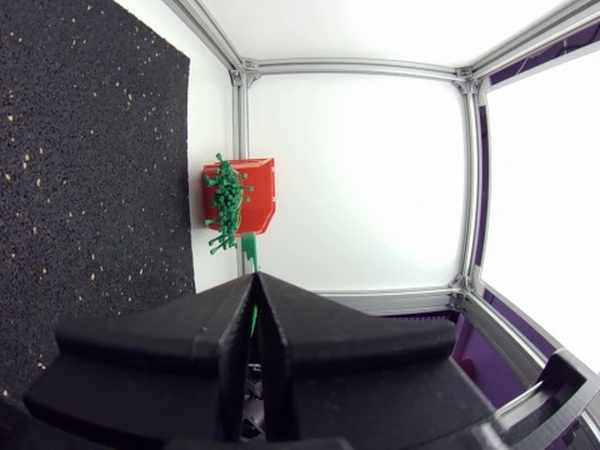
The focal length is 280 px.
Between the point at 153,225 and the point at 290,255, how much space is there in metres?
0.580

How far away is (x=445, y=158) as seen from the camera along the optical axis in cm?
80.9

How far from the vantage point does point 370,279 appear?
0.897 metres

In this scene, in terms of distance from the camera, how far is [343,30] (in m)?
0.566

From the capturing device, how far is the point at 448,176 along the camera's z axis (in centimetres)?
82.0

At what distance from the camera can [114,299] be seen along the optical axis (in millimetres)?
254

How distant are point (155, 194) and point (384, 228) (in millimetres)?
692

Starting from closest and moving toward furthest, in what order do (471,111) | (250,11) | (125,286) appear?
(125,286), (250,11), (471,111)

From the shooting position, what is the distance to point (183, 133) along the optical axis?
42.1cm

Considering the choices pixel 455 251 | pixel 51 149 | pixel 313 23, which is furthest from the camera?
pixel 455 251

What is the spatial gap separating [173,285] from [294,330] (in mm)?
407

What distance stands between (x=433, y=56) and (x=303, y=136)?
483 millimetres

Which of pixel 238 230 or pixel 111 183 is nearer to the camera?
pixel 111 183

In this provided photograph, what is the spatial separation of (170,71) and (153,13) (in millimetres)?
103

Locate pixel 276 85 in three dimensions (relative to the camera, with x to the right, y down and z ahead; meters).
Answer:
(-0.060, -0.421, 0.784)

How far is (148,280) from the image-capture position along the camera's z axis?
0.327 meters

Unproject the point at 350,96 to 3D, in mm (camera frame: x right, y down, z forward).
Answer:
(163, -379, 784)

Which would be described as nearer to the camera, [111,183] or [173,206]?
[111,183]

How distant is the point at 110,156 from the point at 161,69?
0.176m

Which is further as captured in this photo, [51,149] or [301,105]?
[301,105]

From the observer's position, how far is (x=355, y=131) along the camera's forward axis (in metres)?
0.806

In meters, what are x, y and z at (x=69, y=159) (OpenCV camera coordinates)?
(-0.199, -0.055, 0.182)

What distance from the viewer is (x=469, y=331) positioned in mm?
2278
